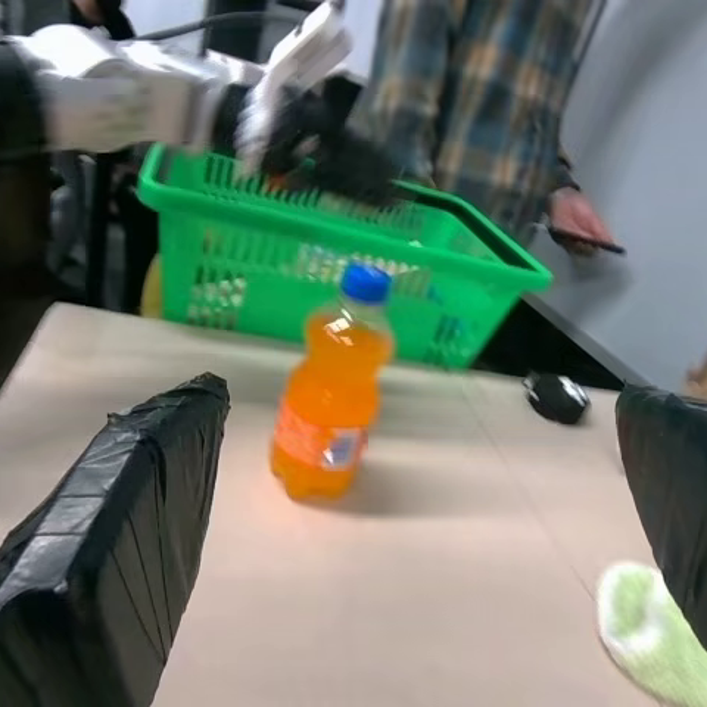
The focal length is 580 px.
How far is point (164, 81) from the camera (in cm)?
34.2
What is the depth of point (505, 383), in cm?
63.0
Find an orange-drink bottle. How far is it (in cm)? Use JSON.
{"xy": [330, 404], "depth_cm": 35.8}
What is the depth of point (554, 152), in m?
1.016
